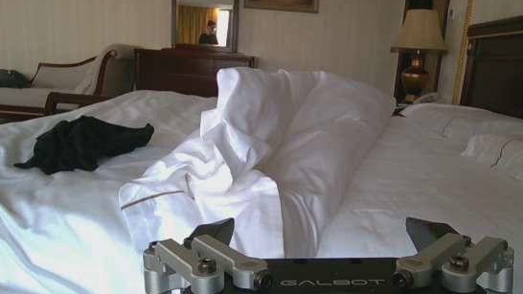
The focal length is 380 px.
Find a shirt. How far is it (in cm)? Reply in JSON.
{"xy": [83, 143], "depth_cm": 86.0}
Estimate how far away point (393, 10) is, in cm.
410.3
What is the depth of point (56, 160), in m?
0.835
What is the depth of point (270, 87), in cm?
72.3
